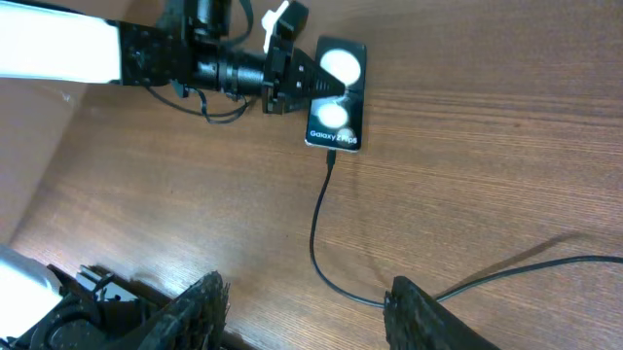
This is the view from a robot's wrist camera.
Q1. my fingertips and the phone: how far apart?
A1. around 341 mm

